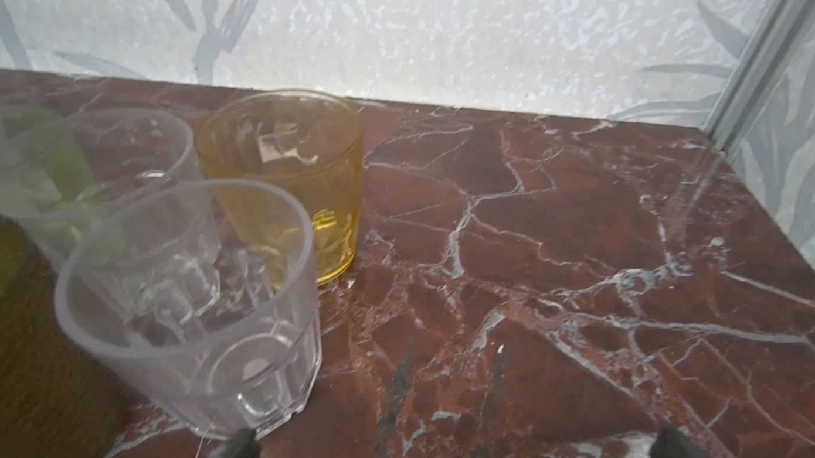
Operator: With respect to the amber tumbler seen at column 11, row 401, where is the marble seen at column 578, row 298 in depth from the camera: farther or closer?
A: closer
B: farther
Robot: B
Operator: Is the marble over to the left of my hand?
A: Yes
B: No
Robot: B
Operator: in the photo, which way should the gripper shift sideways to get out of the way of the amber tumbler?
A: right
B: left
Robot: A
Operator: Moving the amber tumbler toward the marble: up or down, as seen in the picture?
A: up
B: down
Robot: A
